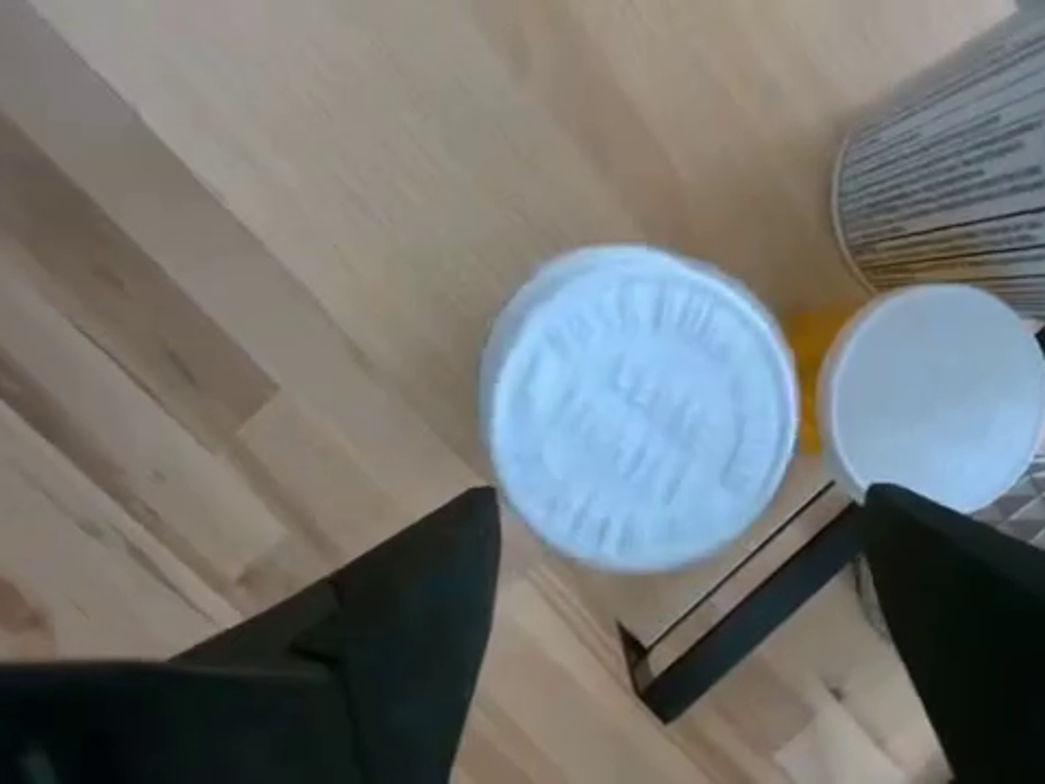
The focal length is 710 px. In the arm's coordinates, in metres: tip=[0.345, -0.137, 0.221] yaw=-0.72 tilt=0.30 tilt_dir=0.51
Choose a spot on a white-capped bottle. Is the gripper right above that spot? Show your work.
White-capped bottle: at (641, 436)
Where the gripper would land: (692, 513)
Gap right in the picture ≈ -0.009 m
Gap up in the picture ≈ 0.013 m
Picture right, in the arm's axes = (cos(yaw), sin(yaw)) = (cos(-0.72), sin(-0.72)) = (0.752, -0.659)
Picture up, in the arm's axes = (-sin(yaw), cos(yaw)) = (0.659, 0.752)
Move = gap right * picture right + gap up * picture up = -0.009 * (0.752, -0.659) + 0.013 * (0.659, 0.752) = (0.002, 0.016) m
New position = tip + move = (0.345, -0.137) + (0.002, 0.016) = (0.347, -0.121) m
Distance to move = sqrt(0.002^2 + 0.016^2) = 0.016 m
Lined up (within 0.02 m)? 0.016 < 0.02, so yes
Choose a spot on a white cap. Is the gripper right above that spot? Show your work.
White cap: at (932, 414)
Where the gripper would land: (692, 513)
Gap right in the picture ≈ 0.045 m
Gap up in the picture ≈ 0.014 m
Picture right, in the arm's axes = (cos(yaw), sin(yaw)) = (cos(-0.72), sin(-0.72)) = (0.752, -0.659)
Picture up, in the arm's axes = (-sin(yaw), cos(yaw)) = (0.659, 0.752)
Move = gap right * picture right + gap up * picture up = 0.045 * (0.752, -0.659) + 0.014 * (0.659, 0.752) = (0.043, -0.019) m
New position = tip + move = (0.345, -0.137) + (0.043, -0.019) = (0.388, -0.156) m
Distance to move = sqrt(0.043^2 + (-0.019)^2) = 0.047 m
Lined up (within 0.02 m)? 0.047 >= 0.02, so no
